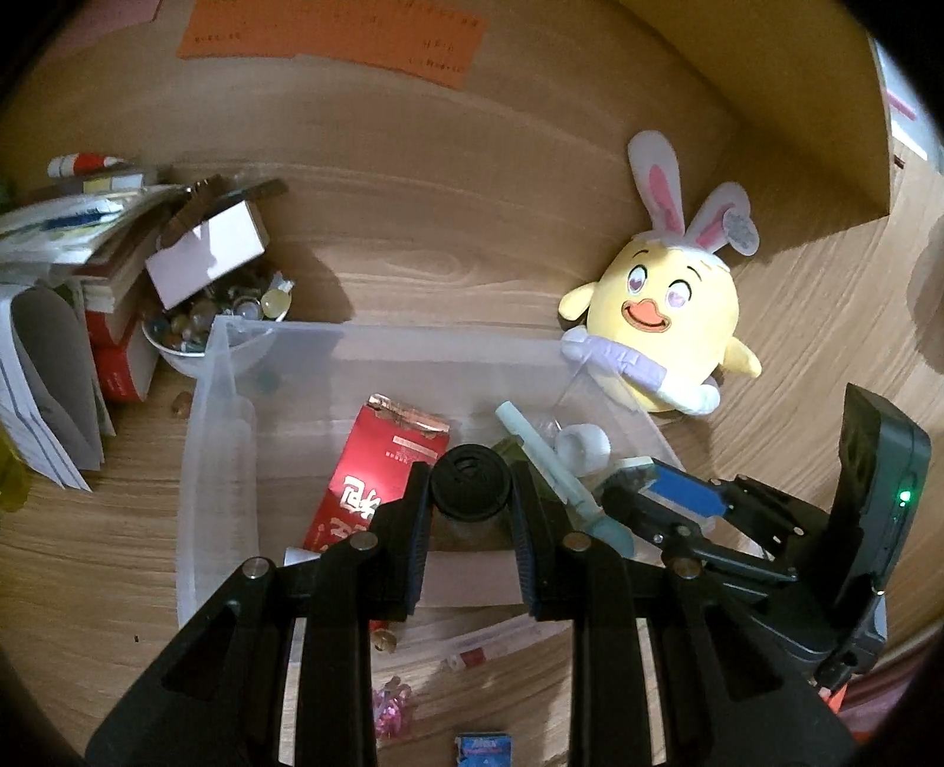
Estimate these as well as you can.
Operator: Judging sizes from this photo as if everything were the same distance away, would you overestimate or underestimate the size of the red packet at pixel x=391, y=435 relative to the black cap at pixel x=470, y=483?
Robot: underestimate
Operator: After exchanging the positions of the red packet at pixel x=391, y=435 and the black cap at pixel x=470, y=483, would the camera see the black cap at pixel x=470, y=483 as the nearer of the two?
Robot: no
